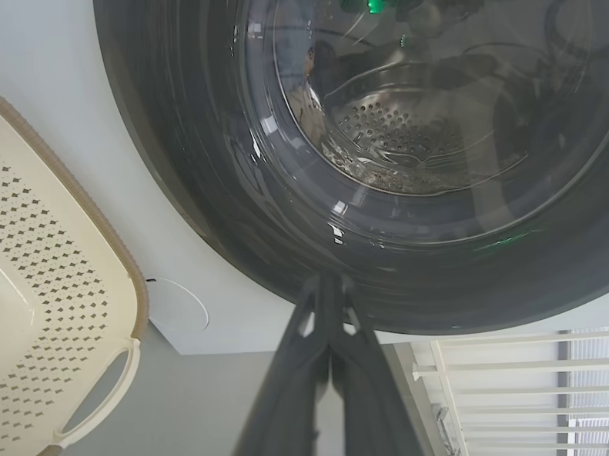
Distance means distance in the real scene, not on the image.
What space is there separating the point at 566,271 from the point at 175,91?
354mm

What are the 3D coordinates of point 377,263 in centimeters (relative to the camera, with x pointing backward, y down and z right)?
(-35.9, 3.5, 7.1)

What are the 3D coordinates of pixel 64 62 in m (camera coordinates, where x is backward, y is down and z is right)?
(-0.333, -0.144, -0.208)

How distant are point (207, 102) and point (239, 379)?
57.5 cm

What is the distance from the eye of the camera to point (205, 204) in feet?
1.146

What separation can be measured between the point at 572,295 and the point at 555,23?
8.77 inches

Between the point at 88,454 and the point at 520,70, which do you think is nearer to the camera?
the point at 520,70

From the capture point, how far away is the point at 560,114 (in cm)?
27.3

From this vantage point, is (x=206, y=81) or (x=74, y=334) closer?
(x=206, y=81)

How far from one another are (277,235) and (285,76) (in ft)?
0.469

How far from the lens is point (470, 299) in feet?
1.124

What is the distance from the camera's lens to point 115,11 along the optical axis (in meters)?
0.265

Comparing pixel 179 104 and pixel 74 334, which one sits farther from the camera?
pixel 74 334

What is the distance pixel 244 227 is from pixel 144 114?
12.5 centimetres

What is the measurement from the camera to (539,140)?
0.290 m

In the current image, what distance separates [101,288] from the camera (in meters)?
0.415

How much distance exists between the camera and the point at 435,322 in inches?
14.07

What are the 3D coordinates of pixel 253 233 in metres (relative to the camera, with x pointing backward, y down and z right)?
(-0.358, 0.005, -0.046)

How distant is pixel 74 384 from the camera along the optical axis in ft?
1.216

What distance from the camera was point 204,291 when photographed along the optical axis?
1.556 ft

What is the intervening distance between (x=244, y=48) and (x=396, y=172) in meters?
0.171
